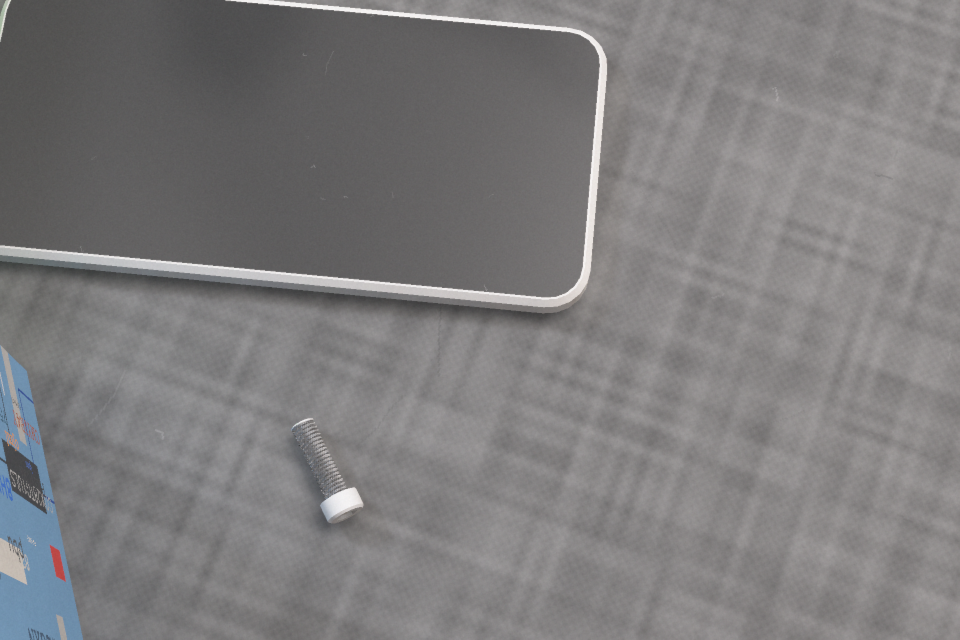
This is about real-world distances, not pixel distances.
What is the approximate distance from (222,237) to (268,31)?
56mm

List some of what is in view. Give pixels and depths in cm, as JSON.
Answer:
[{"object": "bolt", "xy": [326, 474], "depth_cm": 37.8}]

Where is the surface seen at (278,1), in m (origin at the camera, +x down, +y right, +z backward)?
(-0.082, -0.052, -0.413)

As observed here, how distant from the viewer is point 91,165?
1.307 ft

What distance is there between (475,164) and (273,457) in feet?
0.287

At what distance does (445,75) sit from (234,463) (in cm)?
11.1

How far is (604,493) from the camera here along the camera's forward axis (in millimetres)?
384

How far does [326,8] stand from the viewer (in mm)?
412

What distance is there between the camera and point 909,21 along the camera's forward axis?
0.420 meters

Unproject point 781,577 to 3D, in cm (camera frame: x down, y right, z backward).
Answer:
(6.1, 7.1, -37.8)

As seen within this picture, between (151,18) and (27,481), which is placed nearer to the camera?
(27,481)

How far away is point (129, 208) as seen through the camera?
15.56 inches

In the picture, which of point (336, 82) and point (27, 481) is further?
point (336, 82)

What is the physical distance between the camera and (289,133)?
401 mm

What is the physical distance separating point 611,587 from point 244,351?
106 mm

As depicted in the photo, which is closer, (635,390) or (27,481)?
(27,481)

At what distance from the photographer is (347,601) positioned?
14.80 inches

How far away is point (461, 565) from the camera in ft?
1.242
